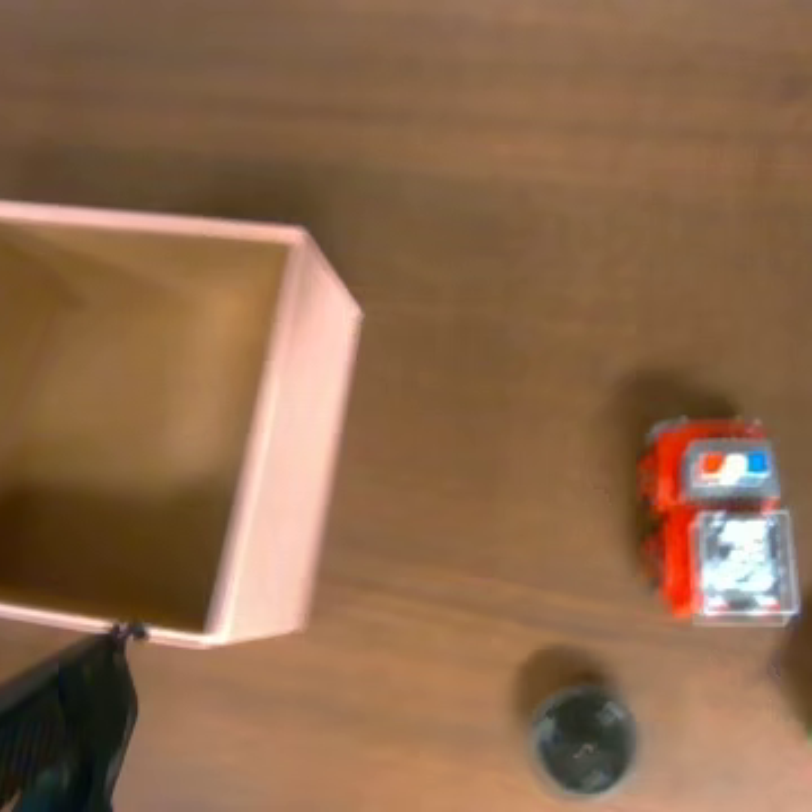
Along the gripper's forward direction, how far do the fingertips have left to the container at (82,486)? approx. 29.2 cm
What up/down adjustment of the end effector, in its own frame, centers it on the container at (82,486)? 14.8 cm down
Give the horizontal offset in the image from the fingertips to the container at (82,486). 23.6 cm to the left
